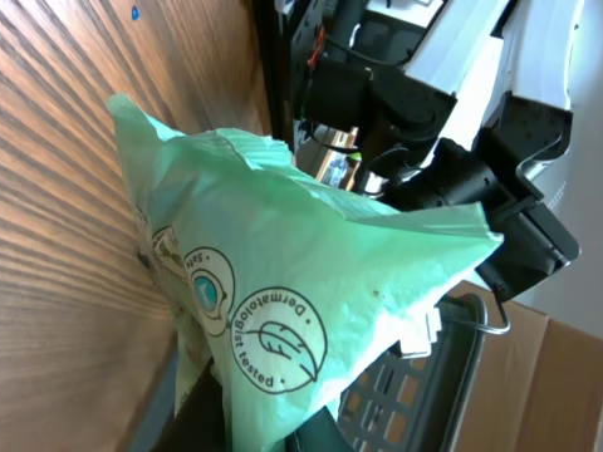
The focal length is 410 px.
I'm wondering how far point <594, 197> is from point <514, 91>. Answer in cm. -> 246.3 cm
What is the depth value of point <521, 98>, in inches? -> 14.8 in
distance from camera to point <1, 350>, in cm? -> 17.5 cm
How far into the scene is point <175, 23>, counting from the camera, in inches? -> 8.1 in
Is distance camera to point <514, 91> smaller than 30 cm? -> no
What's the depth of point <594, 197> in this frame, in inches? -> 94.5 in
